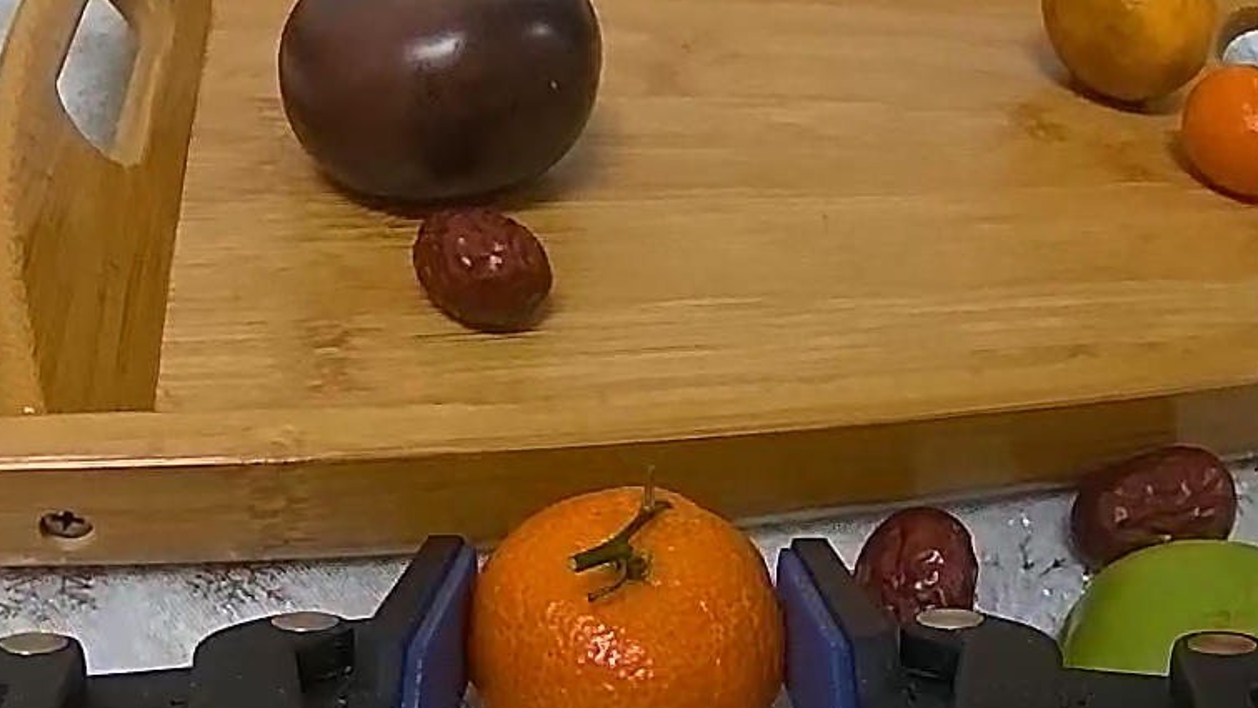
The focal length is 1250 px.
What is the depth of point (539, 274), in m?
0.213
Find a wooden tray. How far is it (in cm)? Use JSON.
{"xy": [858, 262], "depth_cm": 25.1}
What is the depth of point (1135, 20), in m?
0.314
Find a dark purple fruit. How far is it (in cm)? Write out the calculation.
Location: (442, 67)
Edges: (282, 91), (600, 51)
Span in pixels = √((600 - 282)² + (91 - 51)²) = 321 px
Real span ≈ 6.3 cm
Depth = focal length · real span / span in pixels = 1250 · 6.3 / 321 = 24.5 cm
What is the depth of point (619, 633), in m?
0.129
